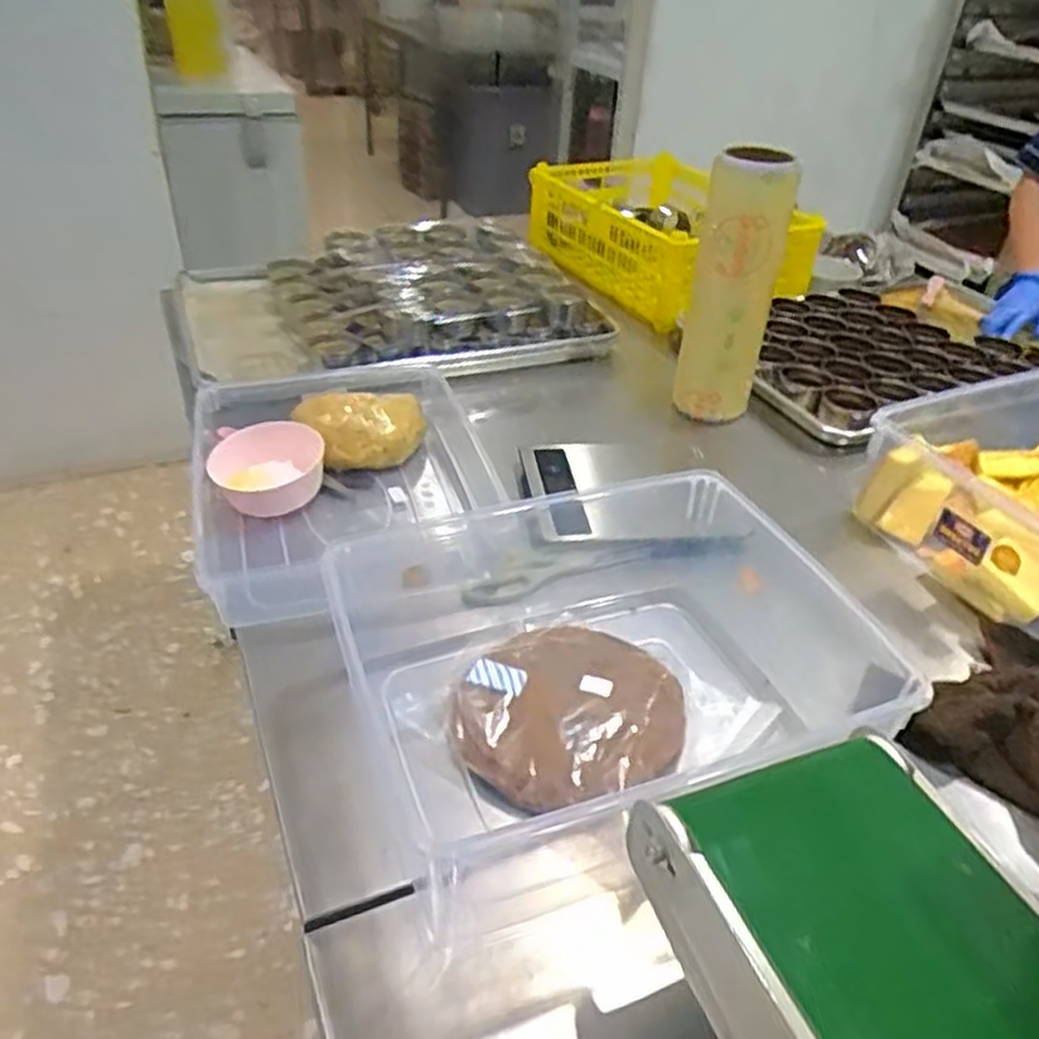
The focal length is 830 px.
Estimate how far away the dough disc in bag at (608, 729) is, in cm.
64.9
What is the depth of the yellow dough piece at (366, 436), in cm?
92.9
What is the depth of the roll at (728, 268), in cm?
98.1
